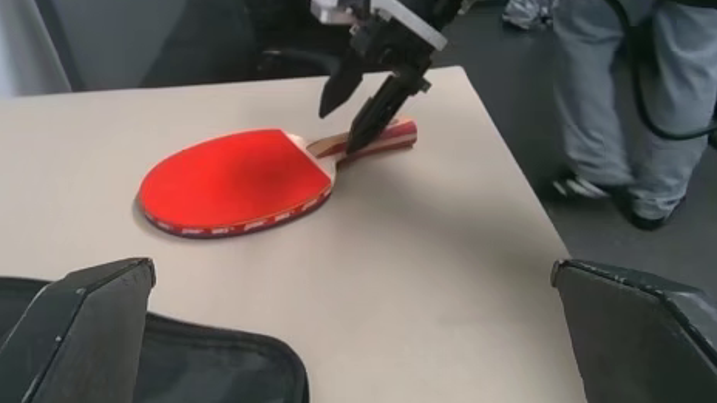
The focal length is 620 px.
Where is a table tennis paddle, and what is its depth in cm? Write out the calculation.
Pixel: (249, 181)
Edge pixels: (139, 208), (415, 140)
Size in pixels = √((415 - 139)² + (208 - 140)²) = 284 px
Real size ≈ 23.6 cm
Depth = focal length · real size / size in pixels = 620 · 23.6 / 284 = 51.5 cm
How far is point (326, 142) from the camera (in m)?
0.525
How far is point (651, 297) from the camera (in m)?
0.077
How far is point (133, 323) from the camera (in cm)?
9.4
